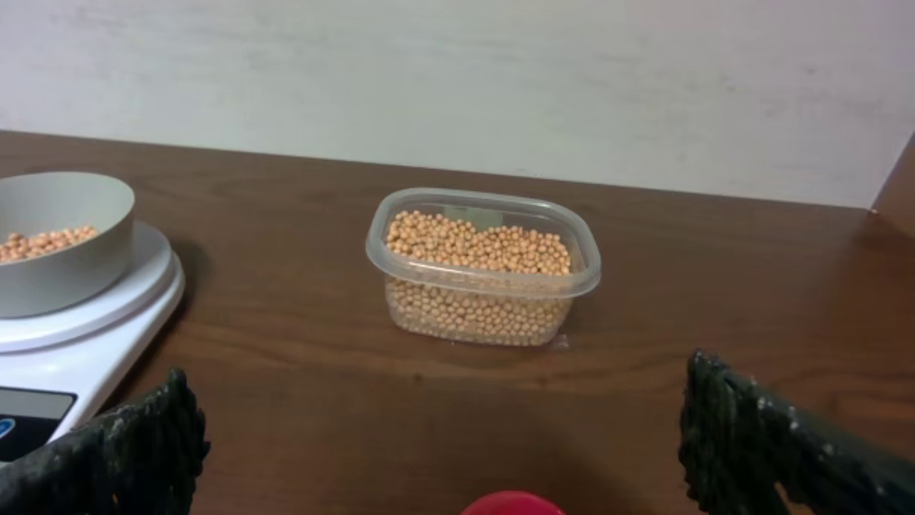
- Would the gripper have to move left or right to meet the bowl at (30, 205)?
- left
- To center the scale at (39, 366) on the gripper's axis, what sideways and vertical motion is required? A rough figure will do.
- 9 inches to the left and 4 inches down
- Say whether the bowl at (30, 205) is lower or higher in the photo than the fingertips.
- higher
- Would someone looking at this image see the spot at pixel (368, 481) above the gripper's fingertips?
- no
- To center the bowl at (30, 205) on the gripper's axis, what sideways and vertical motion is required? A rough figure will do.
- 11 inches to the left and 2 inches down
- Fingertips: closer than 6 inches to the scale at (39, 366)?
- no
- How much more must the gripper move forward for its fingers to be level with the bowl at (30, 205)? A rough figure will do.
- 10 inches
